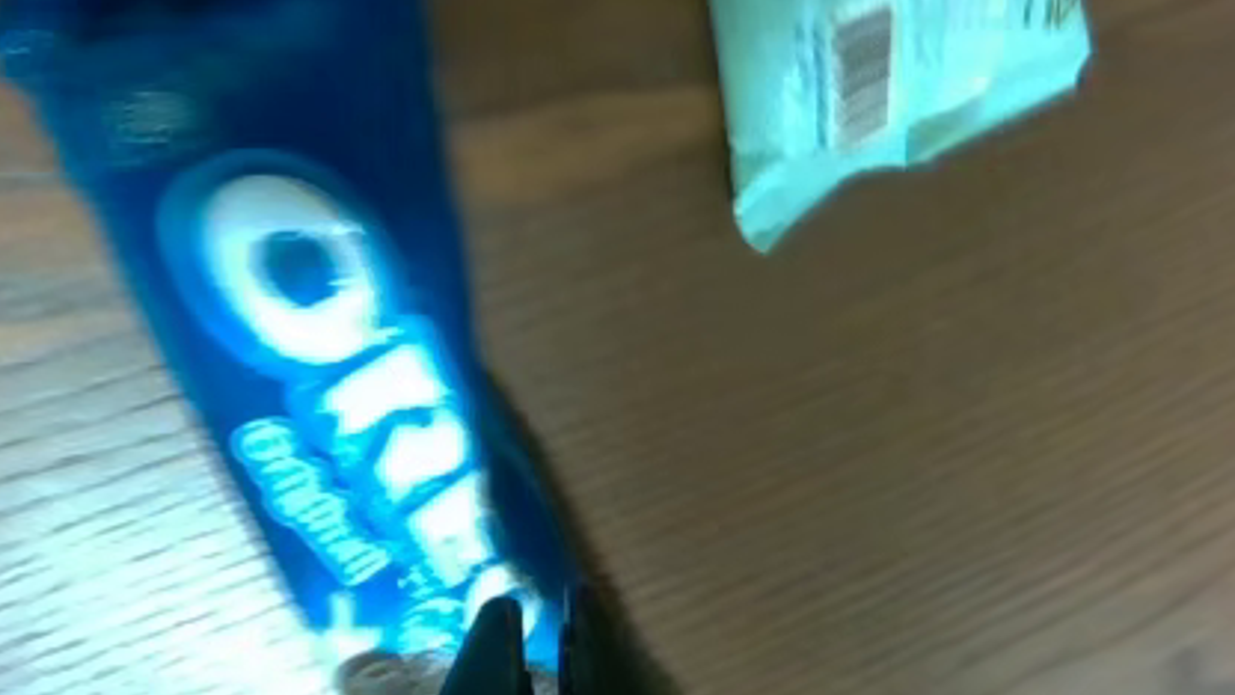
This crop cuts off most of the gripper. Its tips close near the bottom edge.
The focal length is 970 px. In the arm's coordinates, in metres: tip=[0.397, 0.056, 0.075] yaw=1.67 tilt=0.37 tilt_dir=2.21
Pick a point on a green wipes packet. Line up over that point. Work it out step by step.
Green wipes packet: pixel (901, 31)
Spot straight below the gripper: (379, 420)
Offset right in the image ≈ 0.091 m
Offset up in the image ≈ 0.066 m
Image right, in the arm's axes = (cos(yaw), sin(yaw)) = (cos(1.67), sin(1.67)) = (-0.099, 0.995)
Image up, in the arm's axes = (-sin(yaw), cos(yaw)) = (-0.995, -0.099)
Move = offset right * image right + offset up * image up = 0.091 * (-0.099, 0.995) + 0.066 * (-0.995, -0.099) = (-0.075, 0.084) m
New position = tip + move = (0.397, 0.056) + (-0.075, 0.084) = (0.322, 0.140) m
Length of the move = sqrt((-0.075)^2 + 0.084^2) = 0.113 m
Lined up before the move (within 0.02 m)? 0.113 >= 0.02, so no
